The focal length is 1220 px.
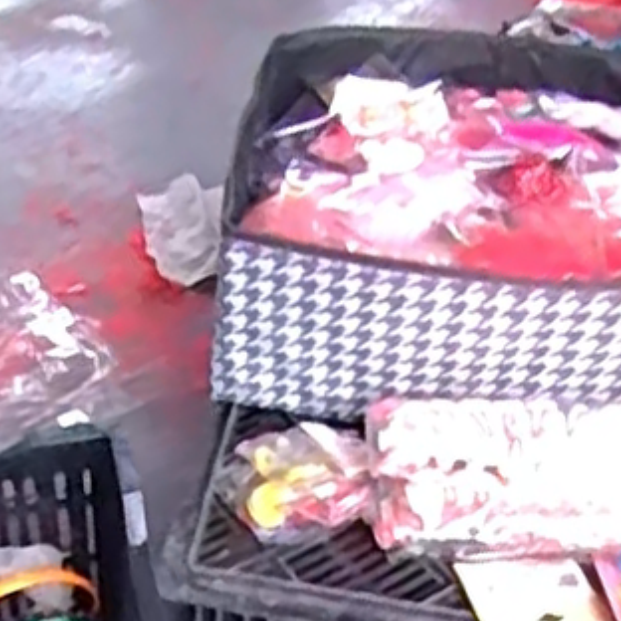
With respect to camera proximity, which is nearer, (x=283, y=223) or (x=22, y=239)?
(x=283, y=223)

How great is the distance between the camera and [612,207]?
884 millimetres

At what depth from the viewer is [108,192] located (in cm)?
161.4

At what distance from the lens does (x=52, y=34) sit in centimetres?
185.3

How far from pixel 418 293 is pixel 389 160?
0.14 meters

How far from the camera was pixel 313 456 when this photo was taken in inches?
34.28

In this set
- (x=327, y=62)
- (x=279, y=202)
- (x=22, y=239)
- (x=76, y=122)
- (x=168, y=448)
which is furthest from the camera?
(x=76, y=122)

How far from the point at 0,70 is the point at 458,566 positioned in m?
1.28

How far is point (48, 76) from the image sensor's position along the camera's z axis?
5.986 feet

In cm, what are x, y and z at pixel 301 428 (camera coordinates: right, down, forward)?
(-0.7, 8.8, 90.9)

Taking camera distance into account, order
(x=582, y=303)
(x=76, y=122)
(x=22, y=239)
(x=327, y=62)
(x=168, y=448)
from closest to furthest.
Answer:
(x=582, y=303), (x=327, y=62), (x=168, y=448), (x=22, y=239), (x=76, y=122)

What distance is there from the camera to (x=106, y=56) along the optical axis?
1847 millimetres

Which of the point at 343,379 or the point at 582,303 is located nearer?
the point at 582,303

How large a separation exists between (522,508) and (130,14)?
1524 mm

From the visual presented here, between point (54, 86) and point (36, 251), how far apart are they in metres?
0.46

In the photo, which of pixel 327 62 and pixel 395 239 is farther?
pixel 327 62

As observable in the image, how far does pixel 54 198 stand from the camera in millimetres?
1574

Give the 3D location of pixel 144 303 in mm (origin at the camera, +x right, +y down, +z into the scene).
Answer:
(-182, -8, 1330)

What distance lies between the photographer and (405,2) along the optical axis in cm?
210.0

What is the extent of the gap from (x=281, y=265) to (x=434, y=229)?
0.370 ft

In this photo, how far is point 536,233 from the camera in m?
0.87

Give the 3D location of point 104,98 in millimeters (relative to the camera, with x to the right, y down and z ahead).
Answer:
(-313, -323, 1834)

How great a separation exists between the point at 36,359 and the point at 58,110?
0.65 m
